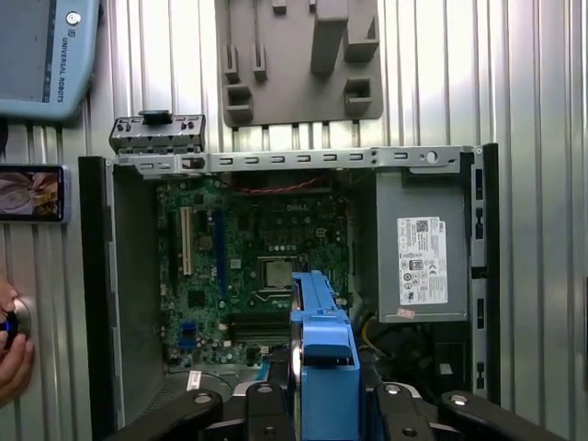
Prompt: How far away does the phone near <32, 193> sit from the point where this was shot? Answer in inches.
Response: roughly 19 in

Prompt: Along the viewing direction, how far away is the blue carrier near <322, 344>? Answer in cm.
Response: roughly 14 cm

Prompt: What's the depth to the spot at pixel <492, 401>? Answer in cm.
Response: roughly 31 cm

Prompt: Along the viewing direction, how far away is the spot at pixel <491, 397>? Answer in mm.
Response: roughly 315 mm

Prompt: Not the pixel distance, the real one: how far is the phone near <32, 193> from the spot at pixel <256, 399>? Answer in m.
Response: roughly 0.51 m

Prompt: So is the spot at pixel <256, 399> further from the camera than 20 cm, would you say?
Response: no

